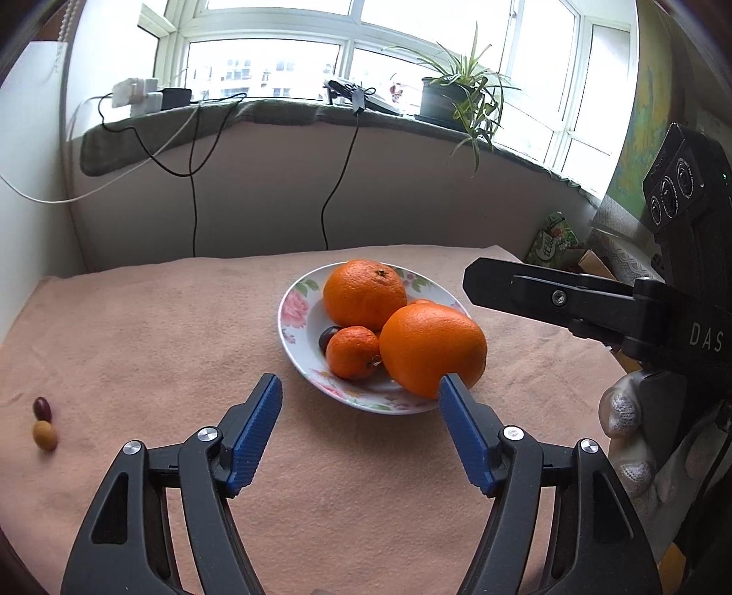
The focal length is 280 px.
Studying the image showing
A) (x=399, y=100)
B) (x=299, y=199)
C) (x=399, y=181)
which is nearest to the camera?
(x=299, y=199)

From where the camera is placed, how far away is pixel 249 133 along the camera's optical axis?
0.343 m

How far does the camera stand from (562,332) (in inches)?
12.53

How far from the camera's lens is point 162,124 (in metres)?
0.276

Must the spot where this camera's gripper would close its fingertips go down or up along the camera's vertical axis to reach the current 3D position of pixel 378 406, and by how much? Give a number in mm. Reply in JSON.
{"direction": "down", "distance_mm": 32}

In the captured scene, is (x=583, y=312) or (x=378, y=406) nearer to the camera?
(x=583, y=312)

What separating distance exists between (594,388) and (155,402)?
0.449m

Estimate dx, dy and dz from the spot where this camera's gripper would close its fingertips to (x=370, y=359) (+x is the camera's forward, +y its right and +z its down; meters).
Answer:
(0.064, 0.007, 0.003)

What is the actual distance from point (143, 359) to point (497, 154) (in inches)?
28.01

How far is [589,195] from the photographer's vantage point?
2.347ft

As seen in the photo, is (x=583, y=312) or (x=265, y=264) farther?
(x=265, y=264)

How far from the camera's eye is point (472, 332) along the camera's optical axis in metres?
0.166

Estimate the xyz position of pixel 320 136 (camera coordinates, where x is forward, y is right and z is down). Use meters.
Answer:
(0.387, -0.064, -0.267)

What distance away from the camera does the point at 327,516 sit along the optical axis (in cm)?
13.4

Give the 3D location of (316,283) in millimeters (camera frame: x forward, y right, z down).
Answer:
(271, -43, -21)

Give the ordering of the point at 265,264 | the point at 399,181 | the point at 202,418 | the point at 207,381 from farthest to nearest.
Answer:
the point at 399,181 > the point at 265,264 > the point at 207,381 > the point at 202,418

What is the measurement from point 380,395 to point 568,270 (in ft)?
2.746

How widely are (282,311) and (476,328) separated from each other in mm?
149

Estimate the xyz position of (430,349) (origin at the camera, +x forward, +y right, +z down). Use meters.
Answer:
(0.162, 0.042, 0.027)

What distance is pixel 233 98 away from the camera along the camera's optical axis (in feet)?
1.115

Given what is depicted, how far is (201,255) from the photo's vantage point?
42.8cm

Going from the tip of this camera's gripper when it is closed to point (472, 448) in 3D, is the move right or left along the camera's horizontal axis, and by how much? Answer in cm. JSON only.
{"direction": "right", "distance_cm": 3.5}

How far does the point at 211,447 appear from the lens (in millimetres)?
67

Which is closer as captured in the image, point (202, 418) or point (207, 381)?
point (202, 418)

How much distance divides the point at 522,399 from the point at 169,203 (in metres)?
0.539

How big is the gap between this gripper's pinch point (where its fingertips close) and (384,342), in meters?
0.059

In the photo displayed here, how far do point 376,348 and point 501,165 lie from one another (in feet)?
1.919
